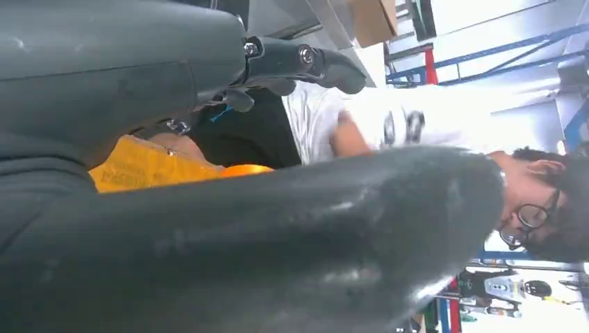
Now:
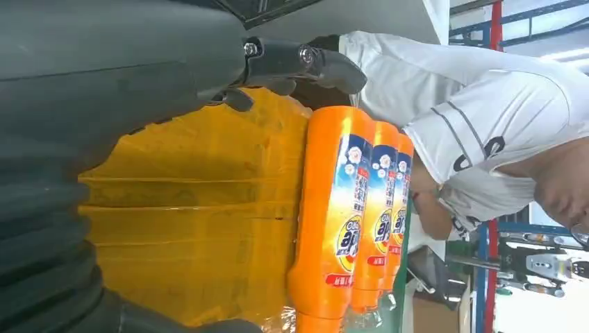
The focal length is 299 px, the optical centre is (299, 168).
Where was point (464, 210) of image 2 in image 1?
hidden
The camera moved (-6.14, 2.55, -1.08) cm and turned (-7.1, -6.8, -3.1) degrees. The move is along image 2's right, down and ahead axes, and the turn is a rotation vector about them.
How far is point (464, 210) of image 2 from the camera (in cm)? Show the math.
Same point in image 1: hidden, so can't triangulate
Estimated depth ≈ 85.8 cm
